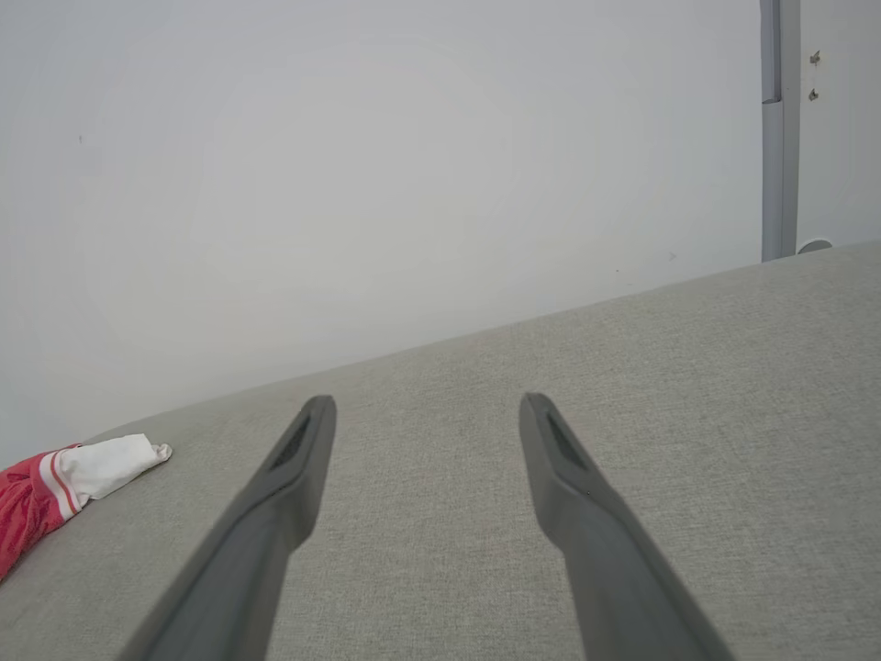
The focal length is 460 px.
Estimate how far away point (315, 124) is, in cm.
53.7
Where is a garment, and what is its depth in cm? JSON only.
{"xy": [37, 494], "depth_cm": 42.7}
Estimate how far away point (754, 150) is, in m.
0.500
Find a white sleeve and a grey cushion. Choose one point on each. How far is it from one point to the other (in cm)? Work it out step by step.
White sleeve: at (98, 466), depth: about 44.2 cm
Grey cushion: at (775, 391), depth: about 26.9 cm
Gap in the image plane: about 53.6 cm
Depth gap = 44.2 - 26.9 = 17.3 cm
Total distance = sqrt(gap in the image plane^2 + depth gap^2) = sqrt(53.6^2 + 17.3^2) = 56.3 cm
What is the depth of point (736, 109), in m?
0.484
